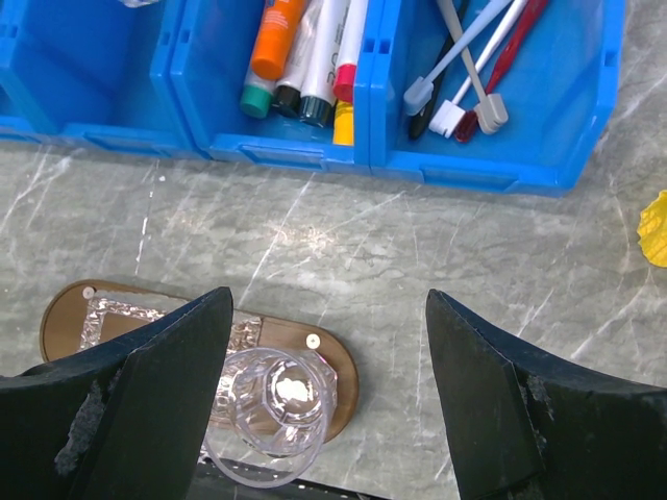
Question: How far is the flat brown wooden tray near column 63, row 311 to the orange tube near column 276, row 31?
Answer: approx 32.8 centimetres

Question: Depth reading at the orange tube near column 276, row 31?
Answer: Close to 35.9 centimetres.

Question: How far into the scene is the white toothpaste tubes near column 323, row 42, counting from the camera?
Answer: Approximately 35.9 centimetres.

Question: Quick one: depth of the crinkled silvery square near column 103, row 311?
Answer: 36.1 centimetres from the camera.

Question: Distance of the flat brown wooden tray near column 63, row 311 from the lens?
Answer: Maybe 38.6 centimetres.

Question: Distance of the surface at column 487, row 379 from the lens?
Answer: Depth: 8.6 centimetres.

